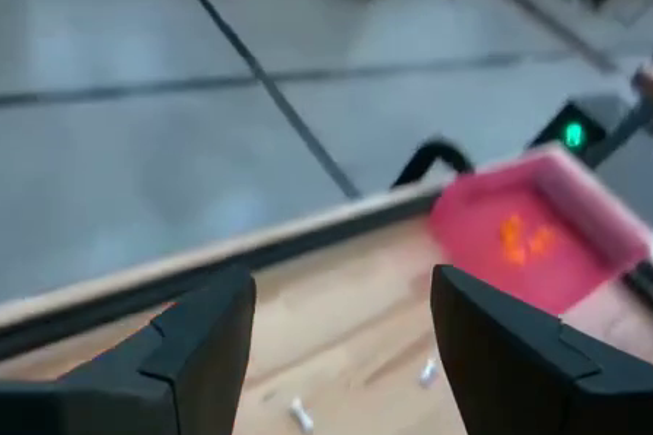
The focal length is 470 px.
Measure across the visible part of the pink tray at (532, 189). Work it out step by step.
Physical size ≈ 21.1 cm
Edges: (478, 174), (588, 294)
Size in the image = √((588 - 478)² + (294 - 174)²) = 163 px
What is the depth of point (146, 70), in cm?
201.6
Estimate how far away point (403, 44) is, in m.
3.104
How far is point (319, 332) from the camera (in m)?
0.440
